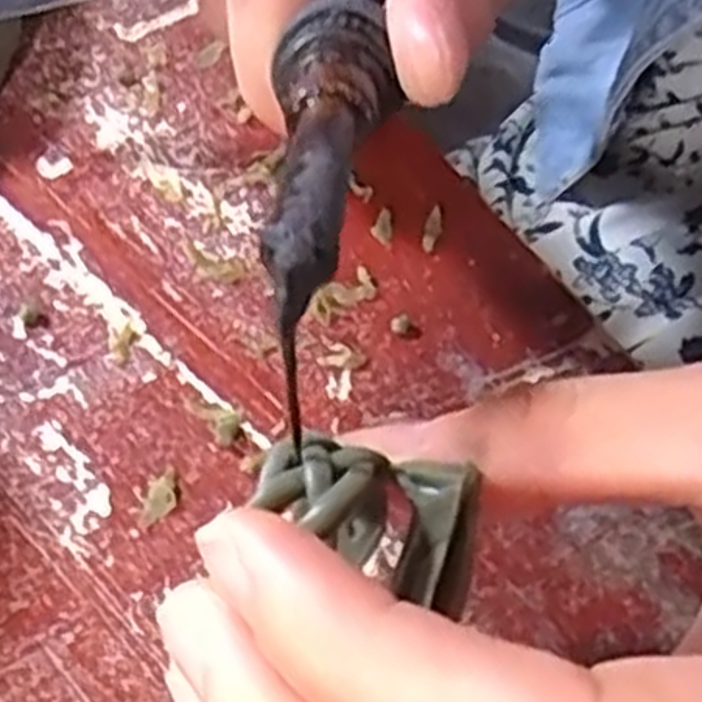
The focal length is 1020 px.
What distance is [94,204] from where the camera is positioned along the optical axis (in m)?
0.198

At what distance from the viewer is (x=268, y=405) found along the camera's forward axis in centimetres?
17.8

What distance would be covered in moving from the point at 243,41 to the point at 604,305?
19.0cm

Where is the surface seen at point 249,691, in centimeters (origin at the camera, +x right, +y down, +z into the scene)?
(-1.0, 3.5, 10.4)

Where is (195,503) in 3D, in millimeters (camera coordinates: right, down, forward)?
(-25, 25, 166)

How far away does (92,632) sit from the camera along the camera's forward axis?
15.2cm

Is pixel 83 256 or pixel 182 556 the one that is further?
pixel 83 256

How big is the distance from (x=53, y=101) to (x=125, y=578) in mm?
107

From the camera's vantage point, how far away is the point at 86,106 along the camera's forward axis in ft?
0.695

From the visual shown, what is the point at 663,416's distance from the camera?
0.126 m

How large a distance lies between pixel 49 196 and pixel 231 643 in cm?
11.9

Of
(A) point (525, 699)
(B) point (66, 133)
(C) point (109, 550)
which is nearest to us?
(A) point (525, 699)

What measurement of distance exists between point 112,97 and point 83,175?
0.075ft

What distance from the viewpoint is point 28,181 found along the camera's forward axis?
200 millimetres

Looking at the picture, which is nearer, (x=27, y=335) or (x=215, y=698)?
(x=215, y=698)

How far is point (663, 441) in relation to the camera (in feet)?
0.410

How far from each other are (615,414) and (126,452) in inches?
3.22

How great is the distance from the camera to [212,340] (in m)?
0.184

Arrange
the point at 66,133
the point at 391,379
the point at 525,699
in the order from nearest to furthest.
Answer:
the point at 525,699 → the point at 391,379 → the point at 66,133

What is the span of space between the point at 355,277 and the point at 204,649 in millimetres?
99

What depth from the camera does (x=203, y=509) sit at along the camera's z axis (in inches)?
6.52

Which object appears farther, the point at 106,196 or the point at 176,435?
the point at 106,196

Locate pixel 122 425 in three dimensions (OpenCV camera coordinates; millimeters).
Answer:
(-39, 13, 172)
